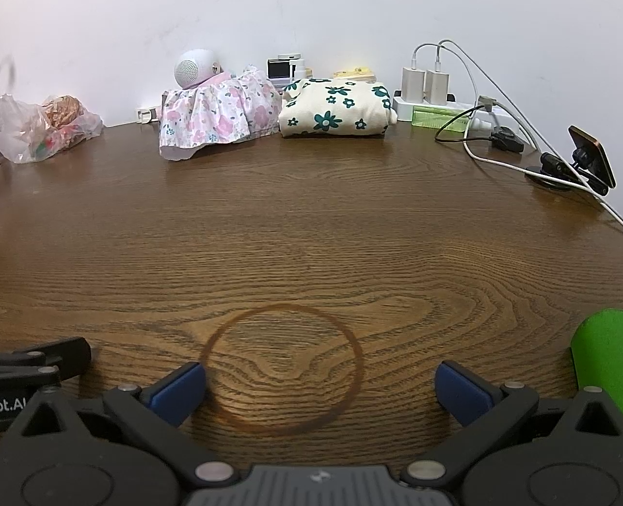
Is the surface at [24, 263] more distant from the camera than 50 cm?
Options: No | Yes
No
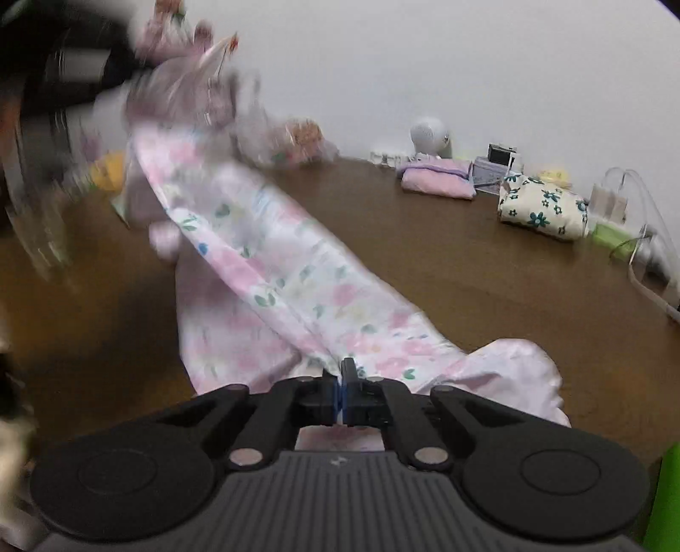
Is the surface at [348, 211] more distant from the camera than 90 cm?
Options: Yes | No
No
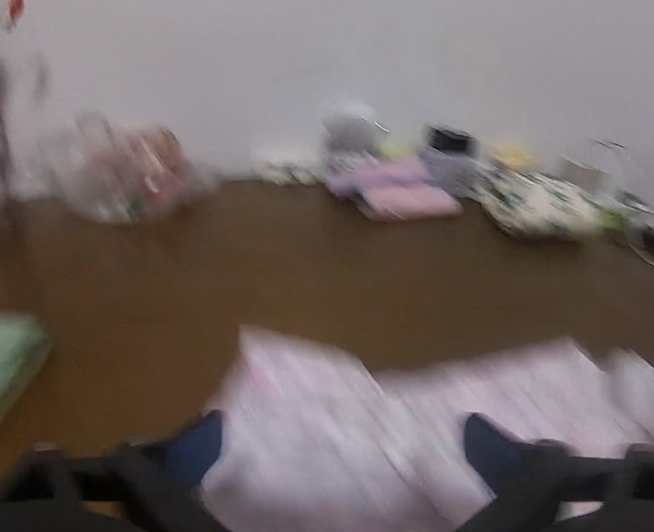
Is the surface at [310, 180] more distant from the camera than 100 cm?
Options: Yes | No
No
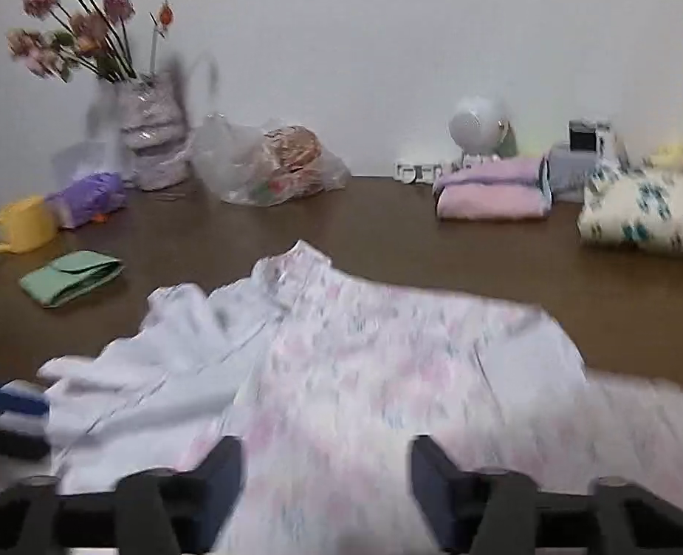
Is the surface at [427, 315] more distant from the camera than 80 cm?
Options: Yes | No
No
